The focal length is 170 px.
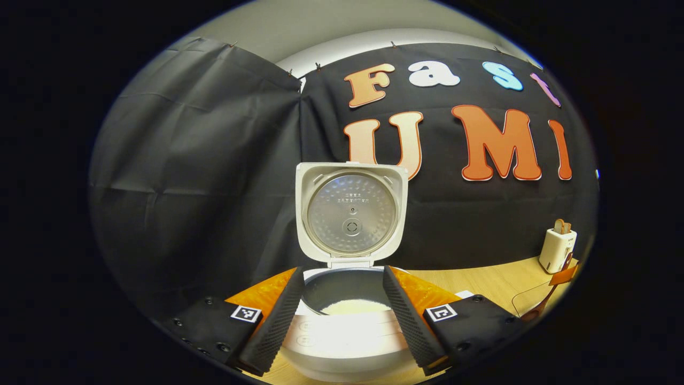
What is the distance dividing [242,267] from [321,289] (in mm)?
417

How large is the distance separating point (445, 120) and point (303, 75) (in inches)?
49.54

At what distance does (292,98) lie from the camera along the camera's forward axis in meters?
0.950

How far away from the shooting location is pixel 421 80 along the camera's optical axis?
0.539m

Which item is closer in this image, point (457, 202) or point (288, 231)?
point (457, 202)

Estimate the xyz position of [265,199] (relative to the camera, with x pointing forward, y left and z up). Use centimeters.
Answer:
(69.2, 32.6, -2.3)

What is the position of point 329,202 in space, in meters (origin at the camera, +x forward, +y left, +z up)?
(0.362, 0.023, -0.018)

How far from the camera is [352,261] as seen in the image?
1.249 ft

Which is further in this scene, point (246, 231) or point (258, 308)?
point (246, 231)

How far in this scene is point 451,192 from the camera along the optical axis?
1.623 ft

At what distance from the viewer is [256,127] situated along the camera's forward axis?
0.680m

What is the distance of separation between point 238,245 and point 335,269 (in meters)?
0.437

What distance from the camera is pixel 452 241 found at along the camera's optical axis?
512mm

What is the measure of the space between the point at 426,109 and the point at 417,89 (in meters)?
0.145

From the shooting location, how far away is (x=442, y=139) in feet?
1.616

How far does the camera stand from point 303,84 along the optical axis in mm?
1063

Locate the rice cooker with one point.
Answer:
(347, 342)
